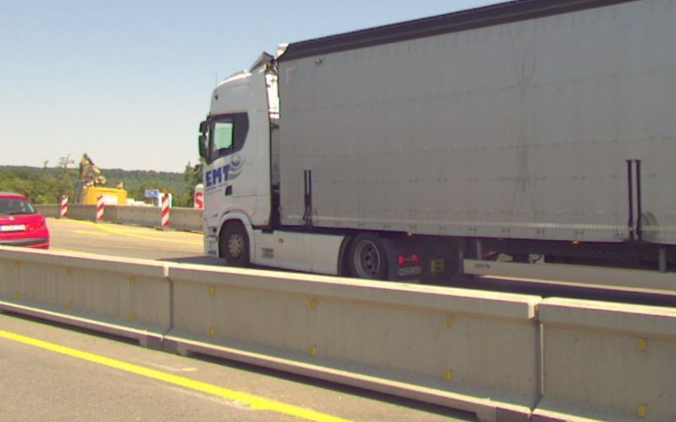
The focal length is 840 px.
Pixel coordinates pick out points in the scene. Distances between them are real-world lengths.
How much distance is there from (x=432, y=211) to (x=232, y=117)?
5.51m

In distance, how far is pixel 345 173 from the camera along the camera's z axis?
1339 centimetres

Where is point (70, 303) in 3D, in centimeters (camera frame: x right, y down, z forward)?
(-295, 99, 935)

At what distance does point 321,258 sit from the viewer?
13.9 metres

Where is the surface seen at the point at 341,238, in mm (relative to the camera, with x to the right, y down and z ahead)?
(78, 464, 14815)

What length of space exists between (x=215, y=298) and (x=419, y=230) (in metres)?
5.40

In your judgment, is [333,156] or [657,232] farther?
[333,156]

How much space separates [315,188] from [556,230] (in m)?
4.60

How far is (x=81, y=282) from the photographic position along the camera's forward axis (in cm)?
915

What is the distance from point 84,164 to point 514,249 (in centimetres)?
5634

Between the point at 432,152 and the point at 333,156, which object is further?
the point at 333,156

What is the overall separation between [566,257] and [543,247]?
17.4 inches

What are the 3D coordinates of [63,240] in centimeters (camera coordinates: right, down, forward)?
(-559, 57, 1729)

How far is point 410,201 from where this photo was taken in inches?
490

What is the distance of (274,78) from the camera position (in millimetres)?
15015

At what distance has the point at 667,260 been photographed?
9.72 meters

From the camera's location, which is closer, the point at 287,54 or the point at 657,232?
the point at 657,232

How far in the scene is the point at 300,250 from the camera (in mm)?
14381

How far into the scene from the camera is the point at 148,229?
32.9 m

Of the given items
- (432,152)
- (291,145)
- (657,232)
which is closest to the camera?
(657,232)

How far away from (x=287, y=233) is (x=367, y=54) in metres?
3.57

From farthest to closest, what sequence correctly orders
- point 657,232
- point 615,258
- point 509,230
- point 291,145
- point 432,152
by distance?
point 291,145 → point 432,152 → point 509,230 → point 615,258 → point 657,232

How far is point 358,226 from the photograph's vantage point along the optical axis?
13216 mm
